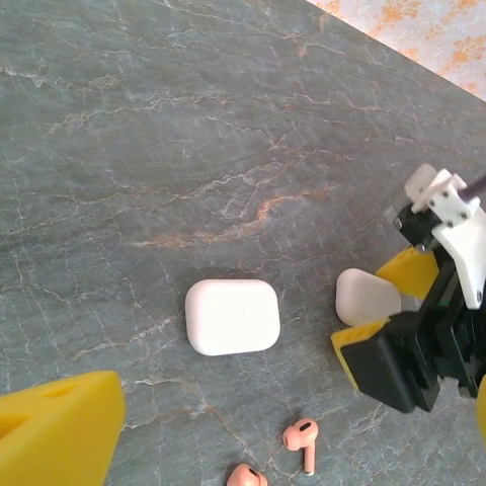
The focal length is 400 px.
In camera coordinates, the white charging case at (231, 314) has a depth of 0.233 m.
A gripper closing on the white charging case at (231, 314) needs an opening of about 0.057 m.
